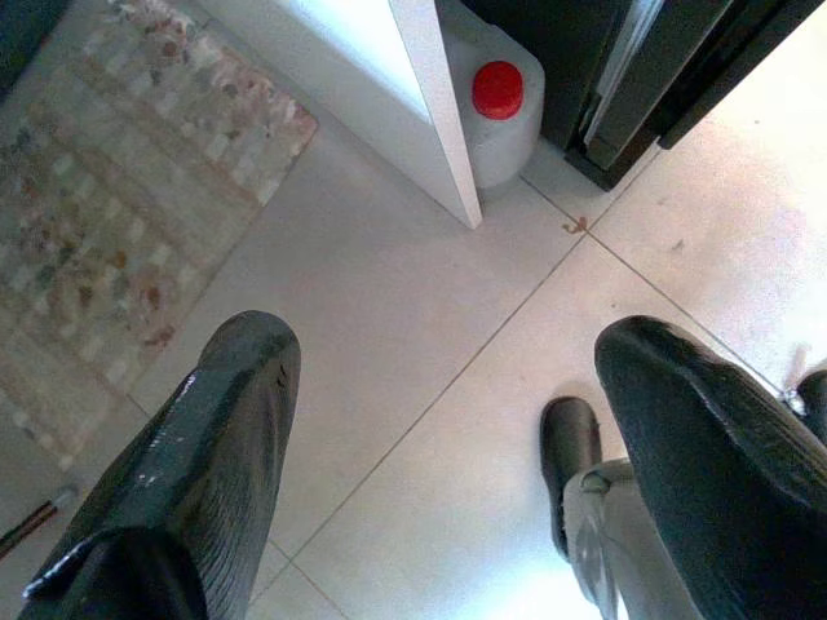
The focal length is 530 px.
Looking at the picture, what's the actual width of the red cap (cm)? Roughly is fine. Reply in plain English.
About 4 centimetres, judging by the image.

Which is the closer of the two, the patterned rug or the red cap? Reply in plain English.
The red cap is closer.

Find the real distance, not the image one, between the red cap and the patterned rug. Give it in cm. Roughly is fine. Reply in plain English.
About 60 centimetres, straight-line.

